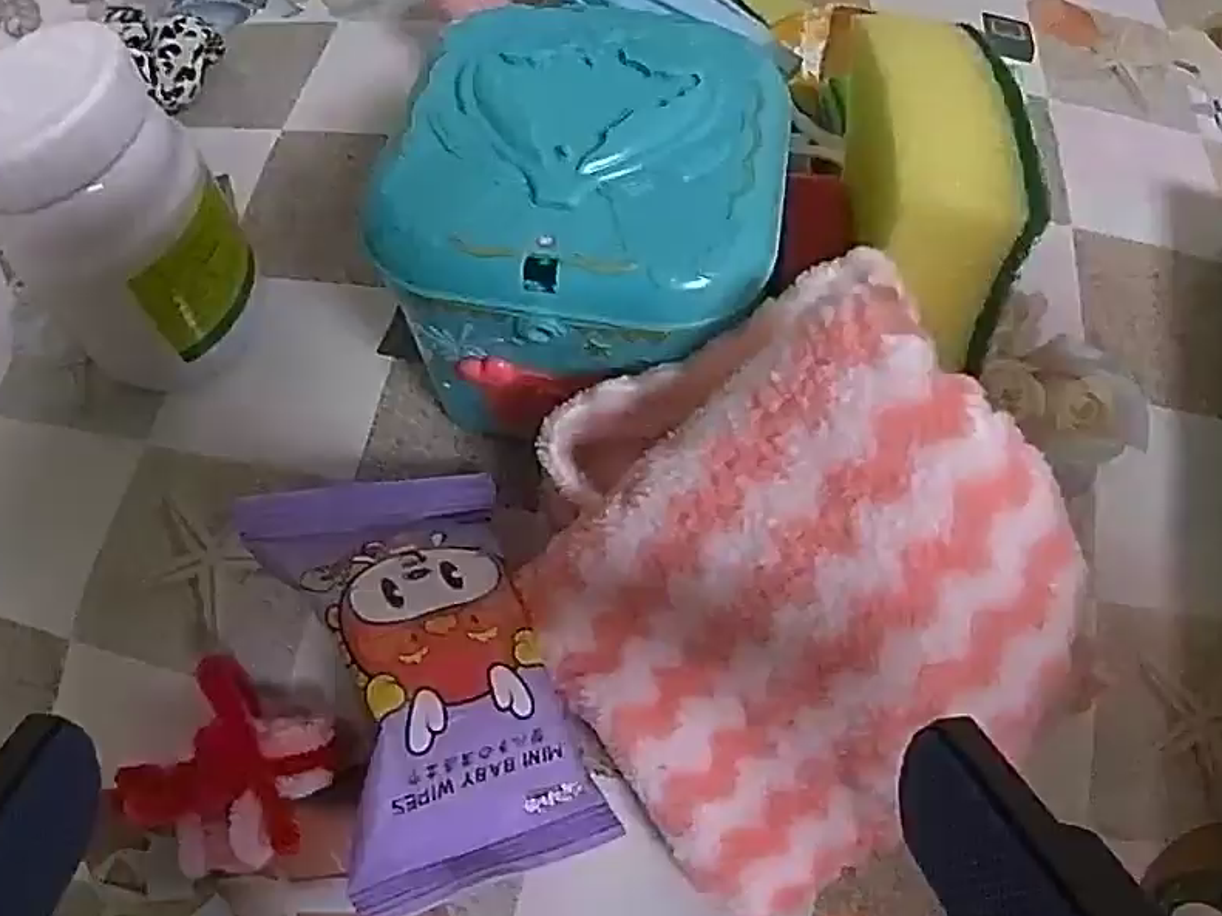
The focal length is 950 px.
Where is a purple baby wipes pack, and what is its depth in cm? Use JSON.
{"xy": [476, 790], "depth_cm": 18.6}
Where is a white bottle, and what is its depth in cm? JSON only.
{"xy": [107, 210], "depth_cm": 20.5}
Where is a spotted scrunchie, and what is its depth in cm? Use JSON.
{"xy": [175, 50], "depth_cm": 30.5}
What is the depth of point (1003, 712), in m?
0.140
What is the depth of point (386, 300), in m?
0.273
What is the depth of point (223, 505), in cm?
25.0
